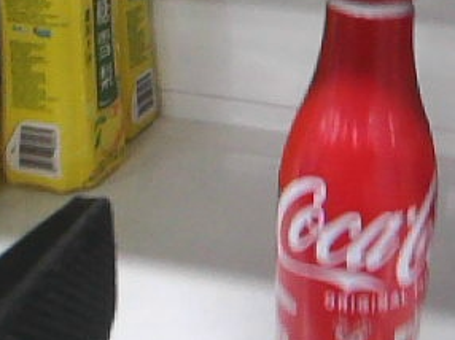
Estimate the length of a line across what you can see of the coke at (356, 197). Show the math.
Real size ≈ 4.9 cm
Edges: (281, 194), (435, 201)
Size in the image = √((435 − 281)² + (201 − 194)²) = 154 px
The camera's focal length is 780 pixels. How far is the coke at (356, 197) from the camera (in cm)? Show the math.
Distance from the camera = focal length × real size / size in the image = 780 × 4.9 / 154 = 24.8 cm
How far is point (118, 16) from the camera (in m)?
0.486
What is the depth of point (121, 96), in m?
0.487
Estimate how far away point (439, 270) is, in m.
0.408
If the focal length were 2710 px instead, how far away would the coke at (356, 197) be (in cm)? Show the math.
Distance from the camera = focal length × real size / size in the image = 2710 × 4.9 / 154 = 86.2 cm
